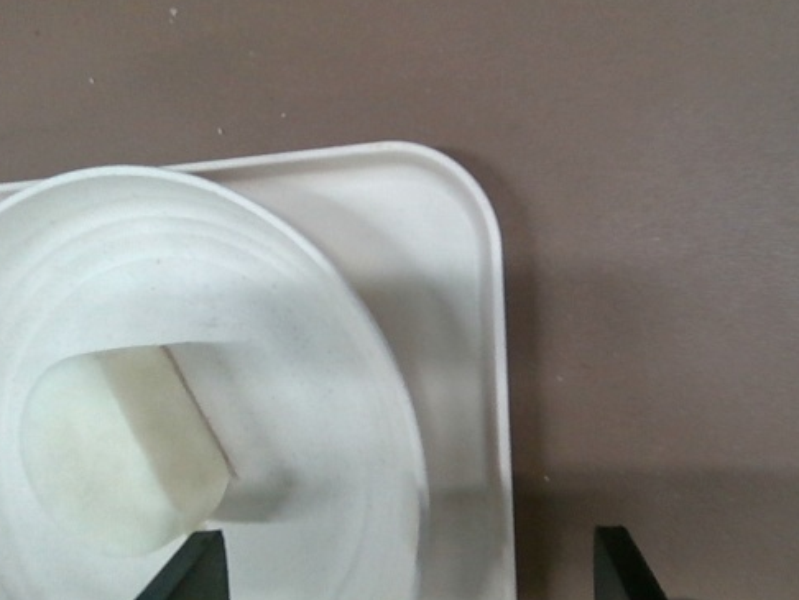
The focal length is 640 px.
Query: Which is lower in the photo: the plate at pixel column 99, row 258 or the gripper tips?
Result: the gripper tips
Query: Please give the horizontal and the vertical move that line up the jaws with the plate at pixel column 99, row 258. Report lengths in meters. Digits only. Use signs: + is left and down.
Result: [0.115, -0.070]
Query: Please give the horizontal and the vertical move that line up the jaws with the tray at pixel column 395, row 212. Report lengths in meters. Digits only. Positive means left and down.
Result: [0.007, -0.085]
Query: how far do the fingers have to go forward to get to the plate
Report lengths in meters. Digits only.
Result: 0.072
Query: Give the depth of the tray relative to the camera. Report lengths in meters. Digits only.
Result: 0.200
